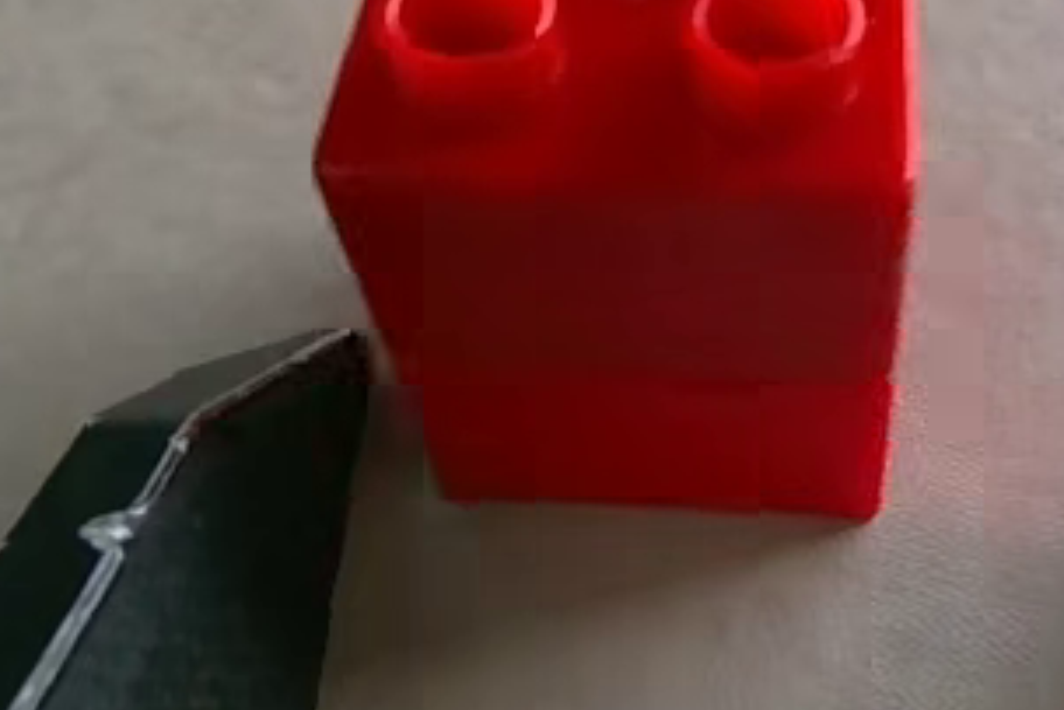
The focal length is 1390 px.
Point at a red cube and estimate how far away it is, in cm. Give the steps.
Position in the image: (638, 166)
Opposite edges: (320, 141), (915, 149)
Span in pixels = sqrt((915 - 320)^2 + (149 - 141)^2) = 595 px
Actual span ≈ 3.2 cm
Depth = focal length * actual span / span in pixels = 1390 * 3.2 / 595 = 7.5 cm
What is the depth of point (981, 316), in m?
0.10
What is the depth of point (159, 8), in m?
0.13
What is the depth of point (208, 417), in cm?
7.6
